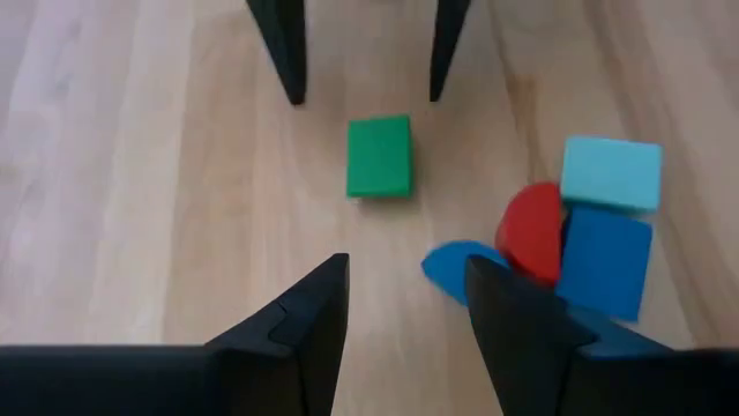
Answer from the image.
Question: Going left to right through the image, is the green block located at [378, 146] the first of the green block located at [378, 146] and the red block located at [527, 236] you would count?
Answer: Yes

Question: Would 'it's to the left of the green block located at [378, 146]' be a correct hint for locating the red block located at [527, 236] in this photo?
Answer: No

